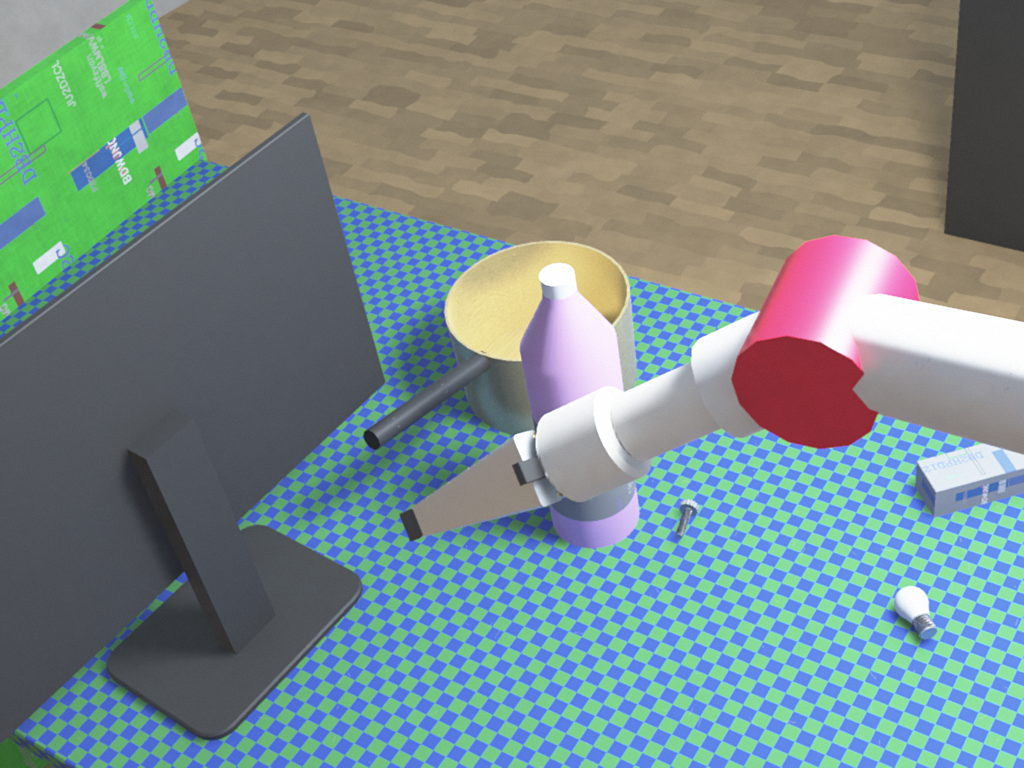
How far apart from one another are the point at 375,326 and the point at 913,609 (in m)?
0.74

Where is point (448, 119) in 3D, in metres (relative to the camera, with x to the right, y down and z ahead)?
(-0.147, -0.614, 3.305)

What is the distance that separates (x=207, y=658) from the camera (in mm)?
1362

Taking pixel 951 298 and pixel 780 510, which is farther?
pixel 951 298

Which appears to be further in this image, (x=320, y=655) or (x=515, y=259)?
(x=515, y=259)

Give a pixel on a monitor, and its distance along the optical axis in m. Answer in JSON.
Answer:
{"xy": [181, 448], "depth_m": 1.209}

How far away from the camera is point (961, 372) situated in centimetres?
69.5

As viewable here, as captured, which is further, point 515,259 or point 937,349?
point 515,259

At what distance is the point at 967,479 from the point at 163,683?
0.79m

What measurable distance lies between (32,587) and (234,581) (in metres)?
0.21

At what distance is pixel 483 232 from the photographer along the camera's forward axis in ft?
9.71

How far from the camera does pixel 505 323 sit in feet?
5.42

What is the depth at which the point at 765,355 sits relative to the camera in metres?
0.76

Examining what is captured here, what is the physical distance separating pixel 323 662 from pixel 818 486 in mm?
516

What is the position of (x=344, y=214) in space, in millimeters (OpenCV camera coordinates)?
(-223, -226, 1895)

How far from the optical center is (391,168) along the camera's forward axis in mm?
3188

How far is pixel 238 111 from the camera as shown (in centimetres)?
347.6

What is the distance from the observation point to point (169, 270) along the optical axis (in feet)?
3.83
